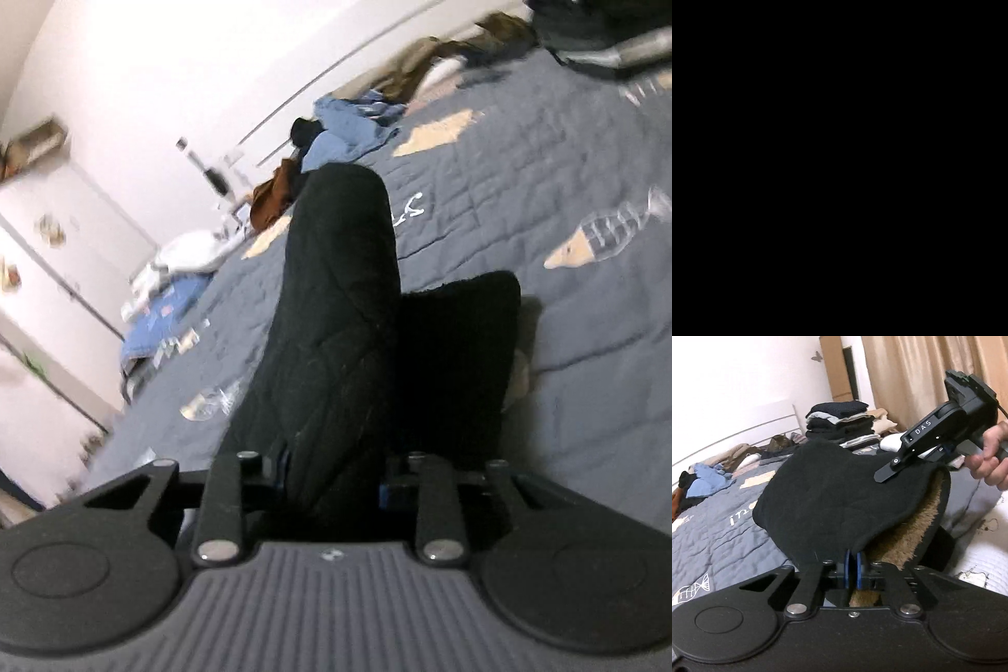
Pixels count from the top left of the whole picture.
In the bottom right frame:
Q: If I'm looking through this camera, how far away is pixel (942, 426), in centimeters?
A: 16.7 centimeters
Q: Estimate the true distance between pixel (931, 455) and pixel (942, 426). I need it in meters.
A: 0.084 meters
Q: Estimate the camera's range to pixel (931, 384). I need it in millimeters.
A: 1166 millimeters
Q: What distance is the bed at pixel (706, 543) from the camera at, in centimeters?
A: 44.9 centimeters
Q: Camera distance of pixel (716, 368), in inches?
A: 49.4 inches
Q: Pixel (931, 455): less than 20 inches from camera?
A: Yes
